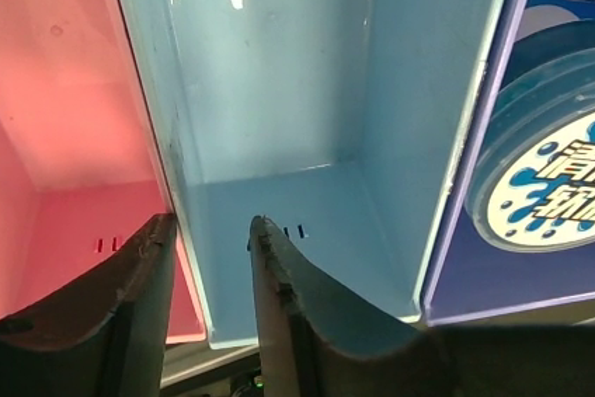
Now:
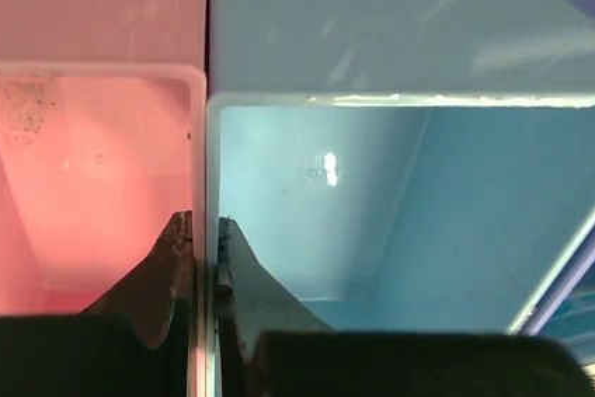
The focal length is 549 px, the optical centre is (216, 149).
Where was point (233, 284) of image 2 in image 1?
on the gripper
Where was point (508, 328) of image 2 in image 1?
on the gripper
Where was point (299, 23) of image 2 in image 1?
out of view
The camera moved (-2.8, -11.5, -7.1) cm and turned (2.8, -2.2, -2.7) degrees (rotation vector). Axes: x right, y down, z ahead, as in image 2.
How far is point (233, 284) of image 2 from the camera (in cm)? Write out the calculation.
In image 1: it moves with the camera, so can't triangulate
Depth ≈ 9.5 cm
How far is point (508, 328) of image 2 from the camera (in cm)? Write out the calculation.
In image 1: it moves with the camera, so can't triangulate
Depth ≈ 3.3 cm
